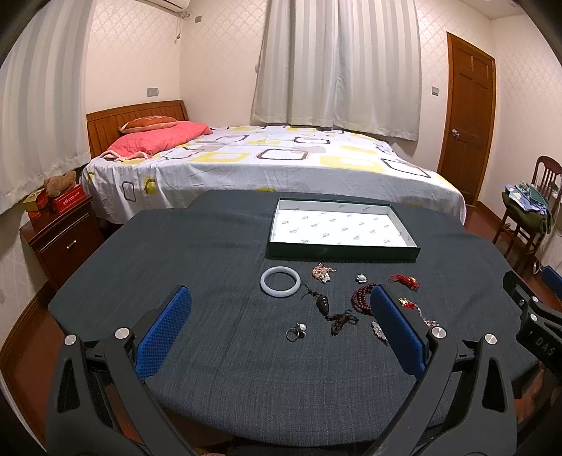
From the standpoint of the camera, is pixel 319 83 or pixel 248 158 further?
pixel 319 83

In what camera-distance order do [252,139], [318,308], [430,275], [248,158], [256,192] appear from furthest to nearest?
[252,139]
[248,158]
[256,192]
[430,275]
[318,308]

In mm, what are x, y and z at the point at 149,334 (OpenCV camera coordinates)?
(-52, 42, 66)

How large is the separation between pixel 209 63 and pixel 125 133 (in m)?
1.244

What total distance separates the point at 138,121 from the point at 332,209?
57.81 inches

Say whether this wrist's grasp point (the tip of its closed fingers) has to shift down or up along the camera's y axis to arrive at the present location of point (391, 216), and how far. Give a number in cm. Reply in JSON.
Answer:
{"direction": "up", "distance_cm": 6.3}

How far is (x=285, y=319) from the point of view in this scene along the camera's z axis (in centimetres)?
30.2

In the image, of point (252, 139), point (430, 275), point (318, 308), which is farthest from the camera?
point (252, 139)

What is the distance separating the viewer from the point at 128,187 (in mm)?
871

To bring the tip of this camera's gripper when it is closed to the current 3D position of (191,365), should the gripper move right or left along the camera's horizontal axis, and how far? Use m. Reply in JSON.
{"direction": "left", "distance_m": 0.118}

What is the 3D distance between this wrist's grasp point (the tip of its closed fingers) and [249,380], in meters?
0.182

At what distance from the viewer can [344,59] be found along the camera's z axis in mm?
1491

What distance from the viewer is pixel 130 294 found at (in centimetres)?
31.6

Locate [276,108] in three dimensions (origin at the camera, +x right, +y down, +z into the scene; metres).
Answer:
(-0.047, -1.142, 1.869)

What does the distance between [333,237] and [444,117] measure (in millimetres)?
2299

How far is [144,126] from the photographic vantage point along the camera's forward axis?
113.5 cm

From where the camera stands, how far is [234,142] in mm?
1242

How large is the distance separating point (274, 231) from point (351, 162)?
0.522 metres

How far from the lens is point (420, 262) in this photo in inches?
16.00

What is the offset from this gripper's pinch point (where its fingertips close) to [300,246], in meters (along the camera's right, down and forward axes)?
(0.036, 0.001, 0.278)

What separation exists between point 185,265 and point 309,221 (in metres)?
0.313

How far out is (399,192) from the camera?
70.6 centimetres

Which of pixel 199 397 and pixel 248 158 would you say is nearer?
pixel 199 397

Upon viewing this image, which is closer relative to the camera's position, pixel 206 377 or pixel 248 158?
pixel 206 377

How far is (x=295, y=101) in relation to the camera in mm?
1773

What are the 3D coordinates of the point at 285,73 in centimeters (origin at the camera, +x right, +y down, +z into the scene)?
(3.7, -145.5, 167.3)

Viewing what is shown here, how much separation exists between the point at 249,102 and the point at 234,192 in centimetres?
164.7
